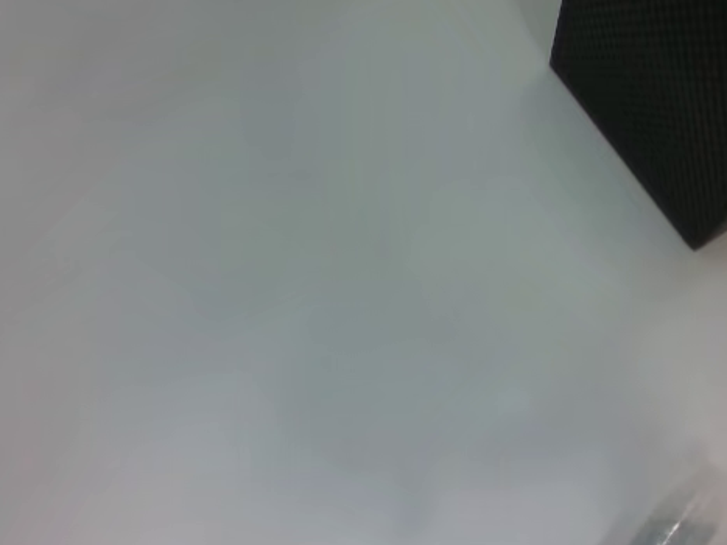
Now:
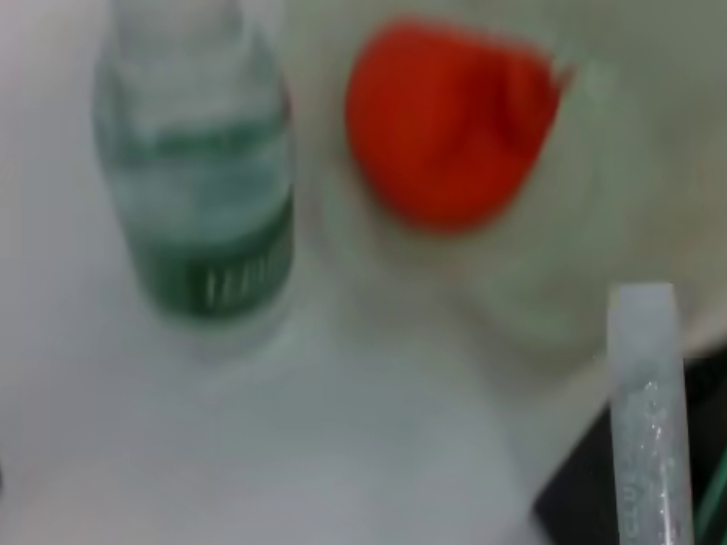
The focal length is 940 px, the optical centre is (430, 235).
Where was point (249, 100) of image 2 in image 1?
out of view
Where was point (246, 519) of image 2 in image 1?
[208, 133]
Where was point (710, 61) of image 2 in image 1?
out of view
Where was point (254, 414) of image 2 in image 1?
[199, 15]
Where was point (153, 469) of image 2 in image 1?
[90, 92]
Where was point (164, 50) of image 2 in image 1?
out of view
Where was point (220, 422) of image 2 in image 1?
[159, 29]
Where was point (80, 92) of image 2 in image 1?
out of view
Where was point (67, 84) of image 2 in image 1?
out of view
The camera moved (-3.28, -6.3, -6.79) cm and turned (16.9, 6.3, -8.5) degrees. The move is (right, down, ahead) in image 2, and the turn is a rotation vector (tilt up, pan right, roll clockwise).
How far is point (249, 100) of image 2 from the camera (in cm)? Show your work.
In image 1: out of view, so can't triangulate
Depth ≈ 27.1 cm
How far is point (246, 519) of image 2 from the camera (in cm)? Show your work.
In image 1: (208, 133)
Lens distortion: small
Without the rotation = (208, 133) rotated by (-16.9, -6.3, 8.5) degrees = (91, 372)
Disparity in x = 91 − 246 = -155 px
Pixels from centre = 91 − 430 = -339 px
Depth = (focal length × move right − pixels from centre × move ahead) / disparity = (940 × (-3.28) − (-339) × (-6.79)) / (-155) = (-3083.2 − 2301.81) / (-155) = -5385.01 / (-155) = 34.7 cm
